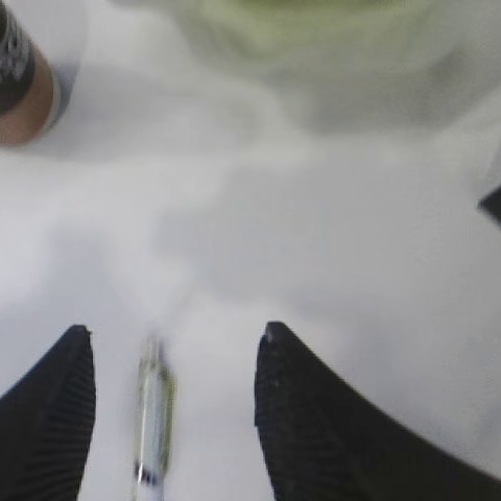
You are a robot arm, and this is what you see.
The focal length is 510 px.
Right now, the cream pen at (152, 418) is 0.117 m from the gripper tips.
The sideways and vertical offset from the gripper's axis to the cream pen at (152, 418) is 0.008 m to the left and 0.093 m down.
